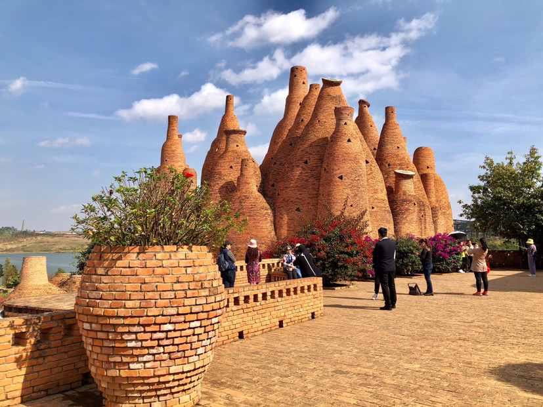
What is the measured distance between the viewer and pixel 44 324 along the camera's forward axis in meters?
3.93

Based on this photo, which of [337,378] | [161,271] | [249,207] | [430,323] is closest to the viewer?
[161,271]

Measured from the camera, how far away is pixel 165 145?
3183cm

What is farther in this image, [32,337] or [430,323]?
[430,323]

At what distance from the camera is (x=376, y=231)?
77.6 ft

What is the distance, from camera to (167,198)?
3907mm

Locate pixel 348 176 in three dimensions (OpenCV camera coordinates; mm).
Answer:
(4229, -1503, 22340)

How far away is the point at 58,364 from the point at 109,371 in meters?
0.92

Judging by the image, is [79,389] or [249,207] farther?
[249,207]

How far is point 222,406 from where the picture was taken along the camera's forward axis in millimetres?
3620

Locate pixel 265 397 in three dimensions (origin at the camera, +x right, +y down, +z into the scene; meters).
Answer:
(-0.06, 1.80, 3.77)

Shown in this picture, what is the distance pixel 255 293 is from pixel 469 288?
30.1ft

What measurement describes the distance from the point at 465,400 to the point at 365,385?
91 cm

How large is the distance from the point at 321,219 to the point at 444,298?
1009cm

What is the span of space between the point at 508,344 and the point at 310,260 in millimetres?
4651

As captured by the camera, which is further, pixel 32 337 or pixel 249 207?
pixel 249 207

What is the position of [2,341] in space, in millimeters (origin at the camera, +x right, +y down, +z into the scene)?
(-2383, 1226, 3601)

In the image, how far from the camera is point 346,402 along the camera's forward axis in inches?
143

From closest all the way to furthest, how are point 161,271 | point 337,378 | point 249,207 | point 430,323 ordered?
point 161,271, point 337,378, point 430,323, point 249,207

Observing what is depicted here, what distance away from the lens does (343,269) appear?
1287 cm

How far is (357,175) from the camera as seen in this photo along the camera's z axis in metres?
22.5

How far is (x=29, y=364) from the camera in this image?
3760 millimetres

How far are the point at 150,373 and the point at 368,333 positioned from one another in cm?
399
